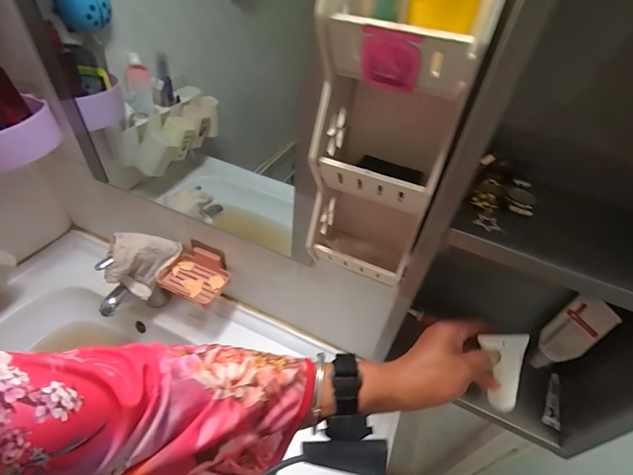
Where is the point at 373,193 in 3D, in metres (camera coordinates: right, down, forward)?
(0.058, -0.044, 0.344)

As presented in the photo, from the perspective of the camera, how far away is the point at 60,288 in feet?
2.517

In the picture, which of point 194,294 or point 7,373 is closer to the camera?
point 7,373

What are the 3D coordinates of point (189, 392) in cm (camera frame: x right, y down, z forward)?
(-10.1, 12.4, 27.1)

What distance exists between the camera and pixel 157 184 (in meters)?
1.077

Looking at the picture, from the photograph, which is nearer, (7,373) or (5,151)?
(7,373)

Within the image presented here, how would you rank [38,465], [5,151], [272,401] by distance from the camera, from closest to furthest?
[38,465], [272,401], [5,151]

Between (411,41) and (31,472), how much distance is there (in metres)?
0.352

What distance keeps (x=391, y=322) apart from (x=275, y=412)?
16.4cm

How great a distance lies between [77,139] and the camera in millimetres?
666

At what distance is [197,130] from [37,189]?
1.488ft

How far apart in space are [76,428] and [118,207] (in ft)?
2.115

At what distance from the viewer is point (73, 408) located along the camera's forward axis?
0.211m

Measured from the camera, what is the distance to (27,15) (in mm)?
514

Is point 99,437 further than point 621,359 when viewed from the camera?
No

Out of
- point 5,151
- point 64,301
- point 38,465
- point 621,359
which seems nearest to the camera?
point 38,465

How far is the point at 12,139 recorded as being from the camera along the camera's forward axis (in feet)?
1.719

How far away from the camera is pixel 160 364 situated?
0.887ft

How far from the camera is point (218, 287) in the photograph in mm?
681

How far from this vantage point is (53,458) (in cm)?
20.0

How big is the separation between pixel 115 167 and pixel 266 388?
829 millimetres

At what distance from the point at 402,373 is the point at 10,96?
0.708 meters

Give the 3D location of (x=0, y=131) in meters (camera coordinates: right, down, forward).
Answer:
(-0.474, -0.158, 0.509)
